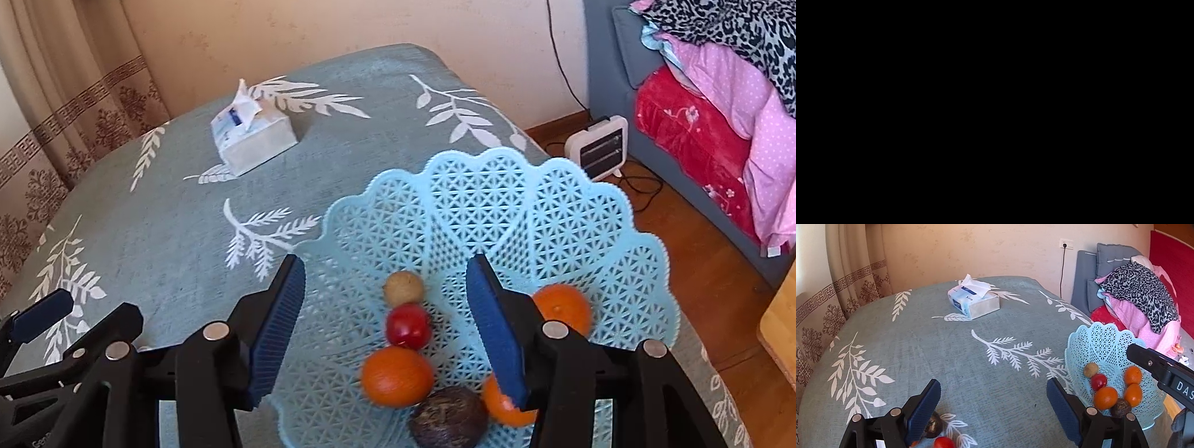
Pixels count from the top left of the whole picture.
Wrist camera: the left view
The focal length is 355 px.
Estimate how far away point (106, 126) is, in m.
0.735
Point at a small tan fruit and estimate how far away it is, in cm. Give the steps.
Pixel: (404, 287)
Opposite edges: (382, 291), (423, 284)
Apparent size = √((423 - 382)² + (291 - 284)²) = 42 px
Real size ≈ 2.5 cm
Depth = focal length × real size / apparent size = 355 × 2.5 / 42 = 21.1 cm
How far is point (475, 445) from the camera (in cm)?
12.6
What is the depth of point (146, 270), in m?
0.313
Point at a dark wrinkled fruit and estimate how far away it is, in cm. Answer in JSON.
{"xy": [448, 419], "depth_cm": 13.3}
